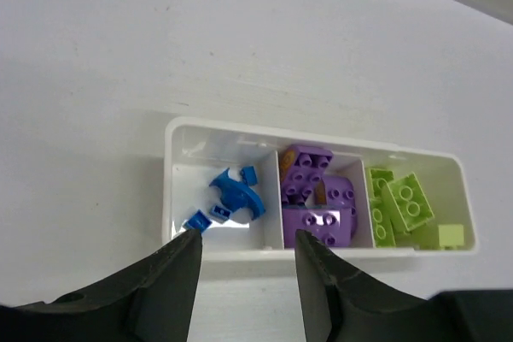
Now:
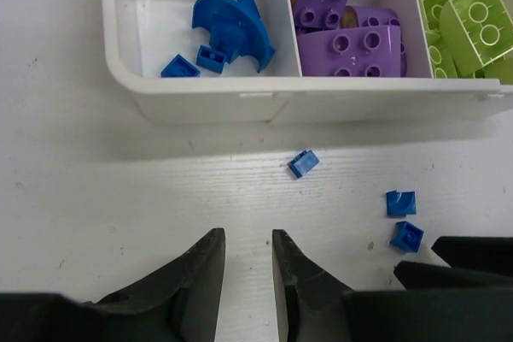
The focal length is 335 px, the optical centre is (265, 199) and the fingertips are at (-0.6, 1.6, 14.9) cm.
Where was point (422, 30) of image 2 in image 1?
[367, 203]
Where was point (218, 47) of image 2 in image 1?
[227, 205]
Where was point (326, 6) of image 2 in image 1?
[303, 184]
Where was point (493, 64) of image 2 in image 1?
[415, 229]
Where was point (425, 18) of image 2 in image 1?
[371, 189]
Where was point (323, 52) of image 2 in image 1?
[299, 223]
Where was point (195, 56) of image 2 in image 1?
[209, 207]
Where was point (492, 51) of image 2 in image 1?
[414, 220]
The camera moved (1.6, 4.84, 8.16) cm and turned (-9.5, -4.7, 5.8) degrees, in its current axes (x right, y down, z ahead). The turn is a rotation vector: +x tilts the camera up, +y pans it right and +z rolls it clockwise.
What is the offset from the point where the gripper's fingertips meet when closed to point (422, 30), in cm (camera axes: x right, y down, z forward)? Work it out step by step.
Match in image 1: (367, 203)
Lens distortion: small
Without the rotation = (367, 203) rotated by (9.5, 4.7, -5.8) degrees = (397, 134)
Shift in y = 134 - 30 = 104 px
Pixels from centre = 134 - 199 = -65 px
Depth = (focal length * move down - pixels from centre * move ahead) / shift = (335 * 4.84 - (-65) * 8.16) / 104 = (1621.4 - (-530.4)) / 104 = 2151.8 / 104 = 20.7 cm
Right of the camera ~ 9.8 cm
Down from the camera ~ -10.6 cm
From the fingertips = (right, down, depth) - fingertips = (9.8, -10.6, 20.7) - (-0.6, 1.6, 14.9) = (10.4, -12.2, 5.8) cm
If I closed now, would that point be between the fingertips? no
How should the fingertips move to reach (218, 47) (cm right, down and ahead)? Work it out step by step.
Match in image 1: (227, 205)
Lens distortion: small
Without the rotation = (227, 205) rotated by (9.5, 4.7, -5.8) degrees = (252, 152)
Shift in y = 152 - 47 = 105 px
Pixels from centre = 152 - 199 = -47 px
Depth = (focal length * move down - pixels from centre * move ahead) / shift = (335 * 4.84 - (-47) * 8.16) / 105 = (1621.4 - (-383.52)) / 105 = 2004.92 / 105 = 19.1 cm
Right of the camera = (x - centre x) * depth / focal length = (218 - 265) * 19.1 / 335 = -2.7 cm
Down from the camera = (y - centre y) * depth / focal length = (47 - 199) * 19.1 / 335 = -8.7 cm
From the fingertips = (right, down, depth) - fingertips = (-2.7, -8.7, 19.1) - (-0.6, 1.6, 14.9) = (-2.1, -10.3, 4.2) cm
If I closed now, would that point be between the fingertips? no
